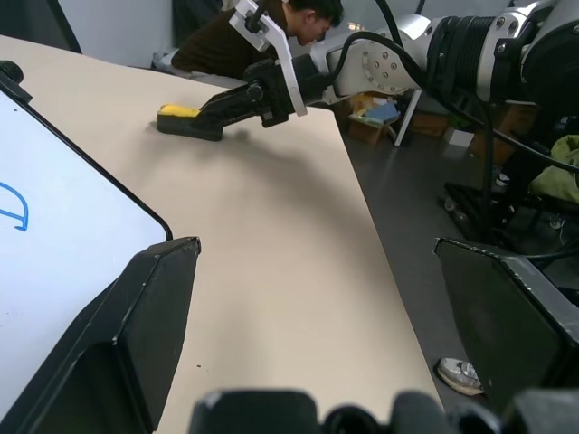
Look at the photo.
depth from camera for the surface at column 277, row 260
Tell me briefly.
24.5 centimetres from the camera.
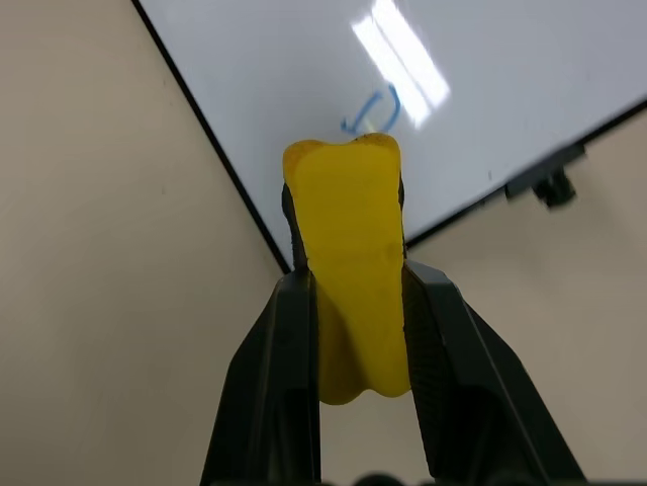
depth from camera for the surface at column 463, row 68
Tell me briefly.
17.9 centimetres from the camera.
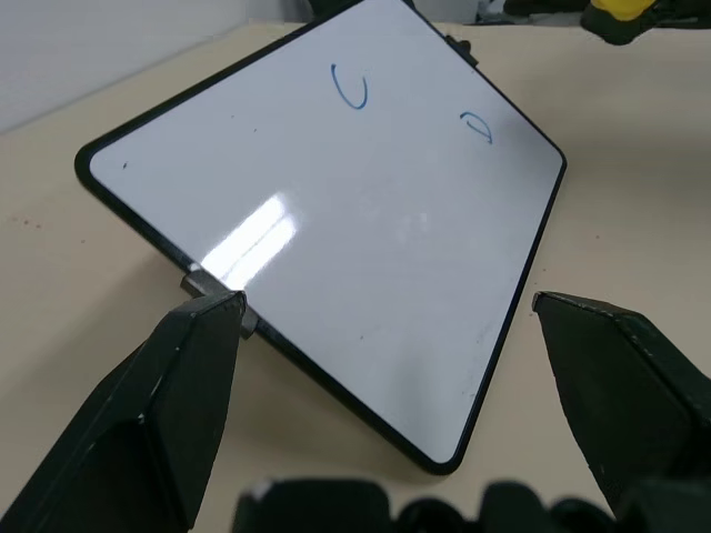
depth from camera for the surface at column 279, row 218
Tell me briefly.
19.5 centimetres from the camera.
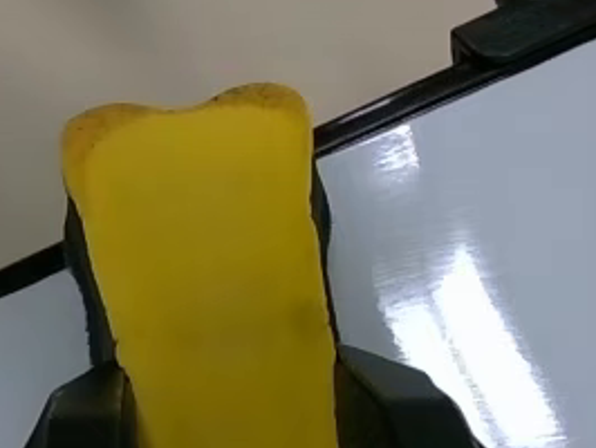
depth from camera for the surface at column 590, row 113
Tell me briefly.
12.5 centimetres from the camera.
